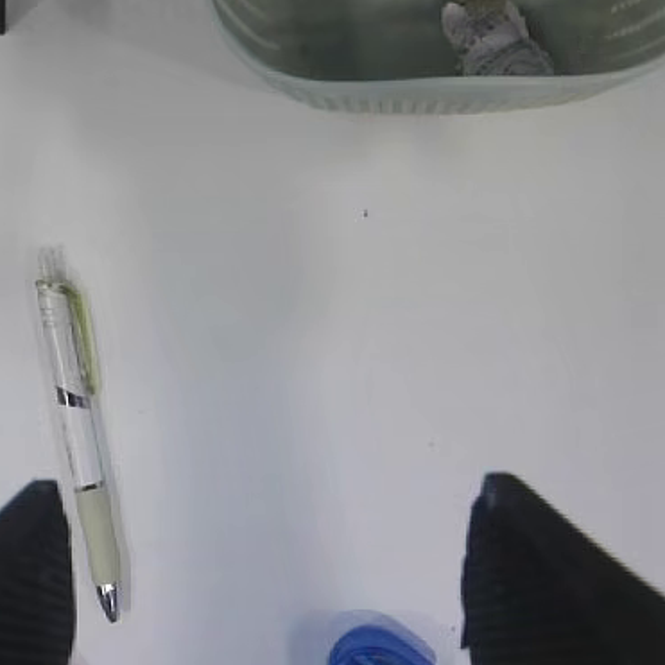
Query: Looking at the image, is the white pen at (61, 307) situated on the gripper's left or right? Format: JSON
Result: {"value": "left"}
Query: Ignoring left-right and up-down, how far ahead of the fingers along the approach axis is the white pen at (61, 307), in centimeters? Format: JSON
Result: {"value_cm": 22.2}
